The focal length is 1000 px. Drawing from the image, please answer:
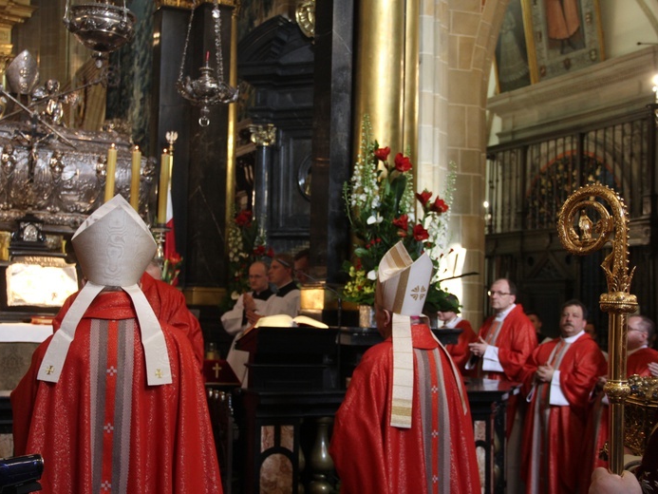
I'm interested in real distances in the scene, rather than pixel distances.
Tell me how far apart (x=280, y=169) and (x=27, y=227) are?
4.86 metres

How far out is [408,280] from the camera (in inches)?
169

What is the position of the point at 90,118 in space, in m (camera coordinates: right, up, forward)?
(-4.34, 2.34, 18.27)

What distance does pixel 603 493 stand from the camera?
251cm

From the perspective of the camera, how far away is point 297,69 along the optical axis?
11484 mm

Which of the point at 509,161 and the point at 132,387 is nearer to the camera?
the point at 132,387

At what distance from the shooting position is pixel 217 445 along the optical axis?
5.45m

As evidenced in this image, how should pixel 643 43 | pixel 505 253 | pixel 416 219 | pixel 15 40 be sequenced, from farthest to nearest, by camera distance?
pixel 15 40 > pixel 505 253 > pixel 643 43 > pixel 416 219

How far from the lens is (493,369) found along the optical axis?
7906 millimetres

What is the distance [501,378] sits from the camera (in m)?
8.02

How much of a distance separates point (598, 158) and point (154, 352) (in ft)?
35.9

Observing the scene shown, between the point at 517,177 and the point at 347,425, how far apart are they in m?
11.9

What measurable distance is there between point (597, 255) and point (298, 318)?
8543 mm

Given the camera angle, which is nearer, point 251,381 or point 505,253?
point 251,381

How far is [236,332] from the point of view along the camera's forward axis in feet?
28.5

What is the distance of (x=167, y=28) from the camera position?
34.3ft

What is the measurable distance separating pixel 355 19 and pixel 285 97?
4428mm

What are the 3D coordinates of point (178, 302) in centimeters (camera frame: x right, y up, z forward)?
(-85, -32, 571)

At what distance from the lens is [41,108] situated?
748cm

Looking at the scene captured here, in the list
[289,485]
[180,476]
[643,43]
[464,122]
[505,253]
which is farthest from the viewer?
[505,253]

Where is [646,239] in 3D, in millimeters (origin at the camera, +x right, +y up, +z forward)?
(3840, 86, 12141)

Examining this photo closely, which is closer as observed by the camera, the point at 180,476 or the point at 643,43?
the point at 180,476

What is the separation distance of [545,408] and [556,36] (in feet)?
27.9
